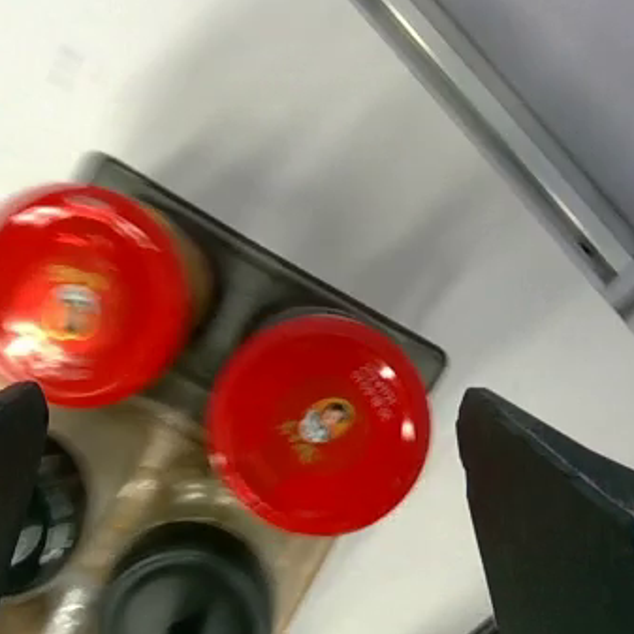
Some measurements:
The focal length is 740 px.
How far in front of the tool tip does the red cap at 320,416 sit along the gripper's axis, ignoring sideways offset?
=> 34 millimeters in the pointing direction.
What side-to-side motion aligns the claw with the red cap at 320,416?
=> Best guess: 18 millimeters right.
